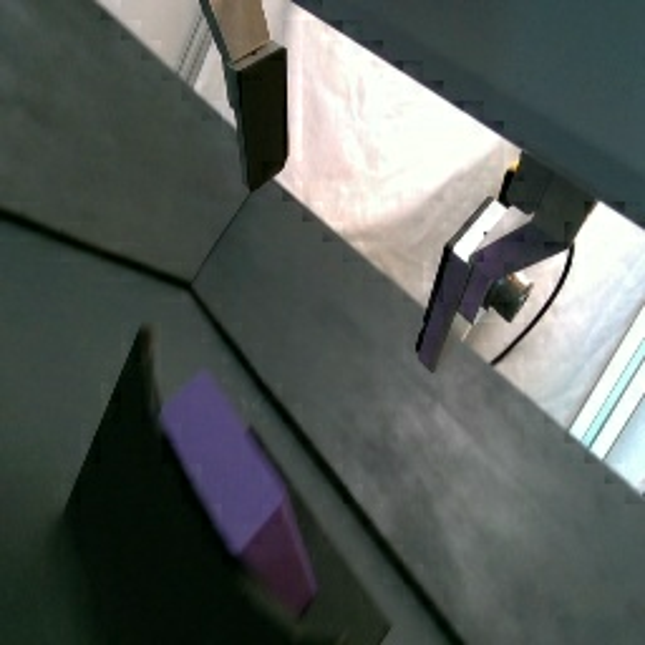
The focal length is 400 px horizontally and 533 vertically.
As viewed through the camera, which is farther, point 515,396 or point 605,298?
point 605,298

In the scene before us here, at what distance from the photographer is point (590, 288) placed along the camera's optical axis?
1.549 ft

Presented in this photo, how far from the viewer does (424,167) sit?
592mm

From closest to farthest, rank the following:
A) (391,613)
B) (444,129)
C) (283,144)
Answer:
(283,144) → (391,613) → (444,129)

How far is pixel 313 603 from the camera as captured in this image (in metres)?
0.20

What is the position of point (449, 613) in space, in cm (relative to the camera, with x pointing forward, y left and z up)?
(29.5, -10.2, -16.4)

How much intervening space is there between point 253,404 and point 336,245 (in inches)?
9.11

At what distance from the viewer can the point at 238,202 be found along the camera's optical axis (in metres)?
0.58

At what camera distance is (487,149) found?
1.802 feet

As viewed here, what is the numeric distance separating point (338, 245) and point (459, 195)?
182mm

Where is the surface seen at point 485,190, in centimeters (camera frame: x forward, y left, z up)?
(54.1, -23.4, 14.0)

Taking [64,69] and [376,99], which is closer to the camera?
[64,69]

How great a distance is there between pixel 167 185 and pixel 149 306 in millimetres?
137

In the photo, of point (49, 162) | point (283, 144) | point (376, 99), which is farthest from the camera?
point (376, 99)

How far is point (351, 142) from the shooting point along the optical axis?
0.67m

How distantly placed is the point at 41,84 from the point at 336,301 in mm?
335

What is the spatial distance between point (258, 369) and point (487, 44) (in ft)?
1.17

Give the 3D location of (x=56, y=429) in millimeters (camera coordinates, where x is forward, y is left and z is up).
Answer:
(206, 136, -41)

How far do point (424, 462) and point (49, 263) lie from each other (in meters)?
0.35

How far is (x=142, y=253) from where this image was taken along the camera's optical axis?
43.7cm

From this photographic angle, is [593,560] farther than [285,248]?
No

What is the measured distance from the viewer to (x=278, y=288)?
490 mm

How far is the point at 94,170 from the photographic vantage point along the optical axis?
0.40 metres
